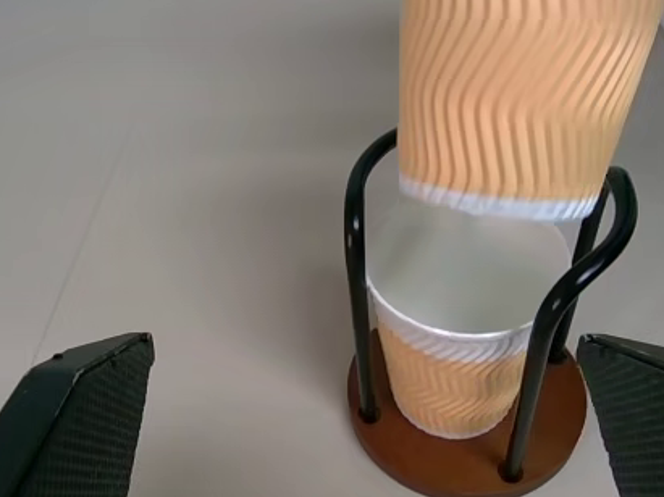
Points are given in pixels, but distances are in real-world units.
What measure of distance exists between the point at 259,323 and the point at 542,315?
0.173 metres

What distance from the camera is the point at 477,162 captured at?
171mm

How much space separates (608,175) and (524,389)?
7.2cm

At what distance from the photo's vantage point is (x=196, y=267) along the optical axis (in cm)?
36.0

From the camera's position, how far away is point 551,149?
0.544 ft

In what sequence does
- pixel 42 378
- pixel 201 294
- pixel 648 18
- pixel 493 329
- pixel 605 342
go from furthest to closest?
pixel 201 294
pixel 493 329
pixel 648 18
pixel 605 342
pixel 42 378

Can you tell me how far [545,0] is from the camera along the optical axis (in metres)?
0.145

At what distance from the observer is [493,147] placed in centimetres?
16.7

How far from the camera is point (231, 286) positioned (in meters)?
0.346

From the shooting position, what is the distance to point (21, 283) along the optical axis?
36.4 centimetres

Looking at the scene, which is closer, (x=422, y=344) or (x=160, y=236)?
(x=422, y=344)

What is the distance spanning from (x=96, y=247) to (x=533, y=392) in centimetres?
27.4

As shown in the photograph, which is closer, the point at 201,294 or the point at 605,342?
the point at 605,342

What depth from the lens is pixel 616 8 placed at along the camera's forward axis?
148 millimetres

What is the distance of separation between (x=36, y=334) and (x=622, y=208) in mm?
293

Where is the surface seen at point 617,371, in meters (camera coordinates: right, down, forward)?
(0.042, 0.018, 0.094)

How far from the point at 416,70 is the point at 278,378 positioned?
17.8cm

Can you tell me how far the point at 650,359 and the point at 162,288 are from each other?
0.978 ft

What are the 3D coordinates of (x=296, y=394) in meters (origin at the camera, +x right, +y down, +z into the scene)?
(-0.017, 0.069, 0.296)

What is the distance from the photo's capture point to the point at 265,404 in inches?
11.56

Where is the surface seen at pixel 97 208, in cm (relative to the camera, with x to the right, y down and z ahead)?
(-15.0, -2.5, 40.2)

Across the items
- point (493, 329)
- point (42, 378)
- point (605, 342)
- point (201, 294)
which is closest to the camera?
point (42, 378)

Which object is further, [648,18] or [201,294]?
[201,294]
